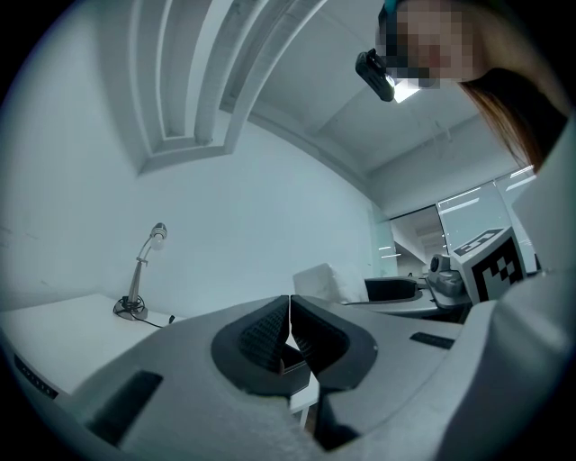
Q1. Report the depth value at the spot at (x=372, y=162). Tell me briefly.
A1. Measured from the camera, the spot at (x=372, y=162) is 251.5 centimetres away.

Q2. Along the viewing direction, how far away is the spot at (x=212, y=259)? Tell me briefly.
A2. The depth of the spot at (x=212, y=259) is 70.0 centimetres.

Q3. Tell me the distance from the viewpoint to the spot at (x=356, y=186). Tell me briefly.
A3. Along the camera's viewing axis, the spot at (x=356, y=186) is 232.1 centimetres out.

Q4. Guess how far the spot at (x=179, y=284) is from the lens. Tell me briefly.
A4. The z-distance from the camera to the spot at (x=179, y=284) is 57.1 centimetres.

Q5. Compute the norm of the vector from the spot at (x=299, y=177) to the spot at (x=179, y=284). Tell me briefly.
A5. The spot at (x=299, y=177) and the spot at (x=179, y=284) are 124.7 centimetres apart.

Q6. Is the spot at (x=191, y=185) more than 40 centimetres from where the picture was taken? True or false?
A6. True.

